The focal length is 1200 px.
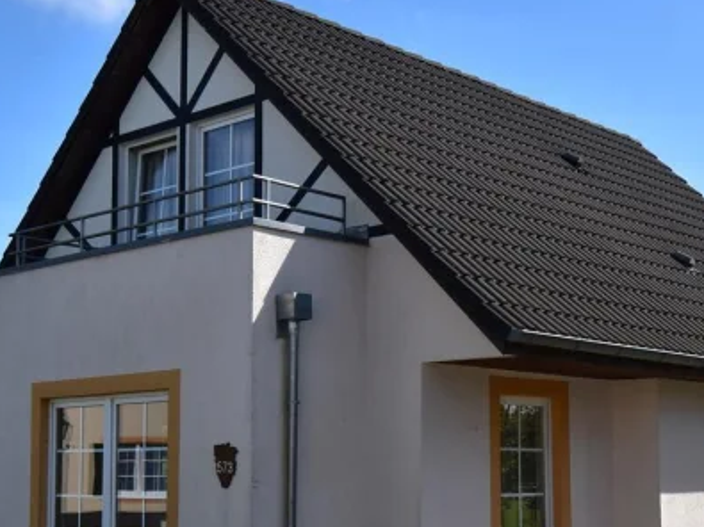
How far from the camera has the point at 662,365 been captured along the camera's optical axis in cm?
1123

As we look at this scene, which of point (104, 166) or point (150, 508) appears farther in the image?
point (104, 166)

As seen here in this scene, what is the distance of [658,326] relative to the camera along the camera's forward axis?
38.6ft

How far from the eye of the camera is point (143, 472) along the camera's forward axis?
11.2 m

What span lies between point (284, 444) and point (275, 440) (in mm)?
84

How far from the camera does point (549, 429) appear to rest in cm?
1170

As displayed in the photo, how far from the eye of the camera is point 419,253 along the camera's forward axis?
1024 centimetres

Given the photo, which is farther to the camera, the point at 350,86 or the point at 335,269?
the point at 350,86

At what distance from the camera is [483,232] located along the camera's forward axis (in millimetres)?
11447

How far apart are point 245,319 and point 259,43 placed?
11.8 ft

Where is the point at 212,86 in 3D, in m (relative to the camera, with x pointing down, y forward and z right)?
(-1.86, 12.91, -1.47)

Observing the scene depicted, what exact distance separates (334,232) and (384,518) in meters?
2.64

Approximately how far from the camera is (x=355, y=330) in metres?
10.9

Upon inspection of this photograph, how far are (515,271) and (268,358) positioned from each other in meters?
2.42

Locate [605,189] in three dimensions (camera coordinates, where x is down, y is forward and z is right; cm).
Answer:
(-94, 1555, 325)

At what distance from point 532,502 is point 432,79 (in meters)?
6.28

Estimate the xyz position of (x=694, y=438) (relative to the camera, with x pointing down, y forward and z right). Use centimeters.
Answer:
(184, 1248, 359)

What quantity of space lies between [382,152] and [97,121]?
3953mm

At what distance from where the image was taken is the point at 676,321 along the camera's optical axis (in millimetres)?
12264

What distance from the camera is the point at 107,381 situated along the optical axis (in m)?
11.5

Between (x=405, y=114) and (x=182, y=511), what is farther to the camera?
(x=405, y=114)
